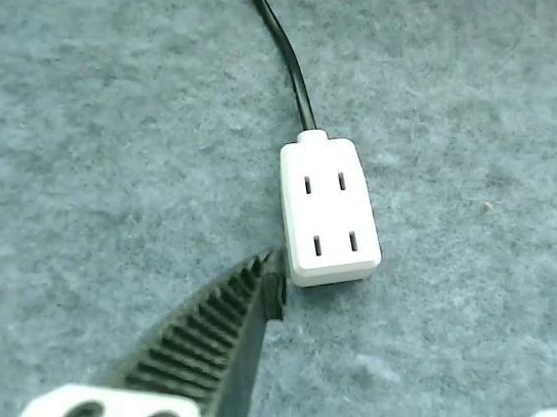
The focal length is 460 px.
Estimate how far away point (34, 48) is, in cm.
20.3
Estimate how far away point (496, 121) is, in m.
0.198
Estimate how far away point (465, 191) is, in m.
0.183
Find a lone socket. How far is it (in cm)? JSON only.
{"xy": [327, 213], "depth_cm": 15.6}
